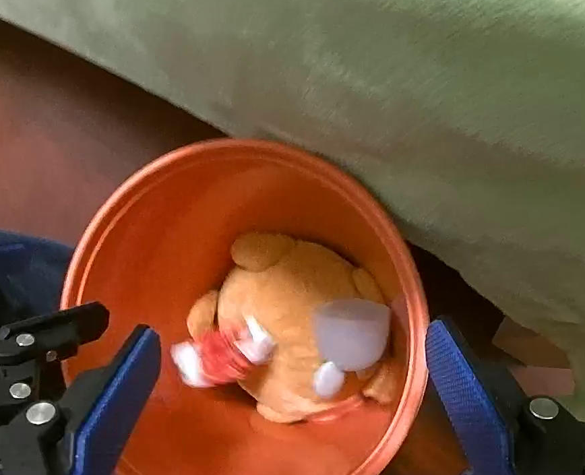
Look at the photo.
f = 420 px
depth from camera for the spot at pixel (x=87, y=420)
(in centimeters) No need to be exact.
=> 7 centimeters
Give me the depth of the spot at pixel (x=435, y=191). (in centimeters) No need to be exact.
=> 16 centimeters
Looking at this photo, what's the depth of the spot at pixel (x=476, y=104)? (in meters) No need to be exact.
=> 0.09 meters
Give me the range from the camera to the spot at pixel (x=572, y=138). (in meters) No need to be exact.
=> 0.08 meters
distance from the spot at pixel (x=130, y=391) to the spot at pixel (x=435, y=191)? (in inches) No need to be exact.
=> 5 inches
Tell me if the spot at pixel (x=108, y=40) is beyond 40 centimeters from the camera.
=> Nope
